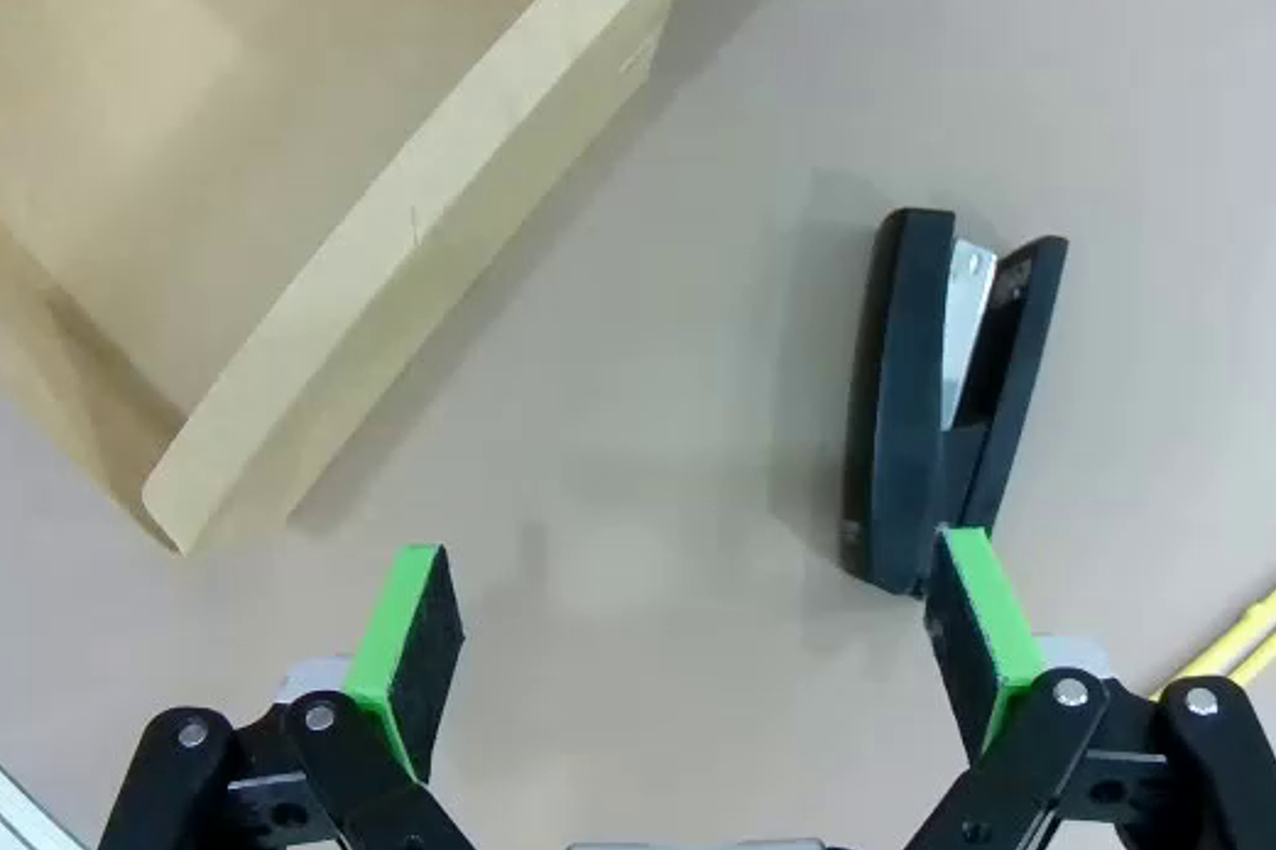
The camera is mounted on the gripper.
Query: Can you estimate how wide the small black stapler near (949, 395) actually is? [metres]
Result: Probably around 0.053 m.
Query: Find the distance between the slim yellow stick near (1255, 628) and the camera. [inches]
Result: Roughly 11.0 in.
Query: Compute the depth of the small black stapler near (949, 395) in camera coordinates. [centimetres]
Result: It's 25.5 cm away.
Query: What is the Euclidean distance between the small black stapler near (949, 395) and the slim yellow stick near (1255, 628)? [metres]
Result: Estimated: 0.175 m.
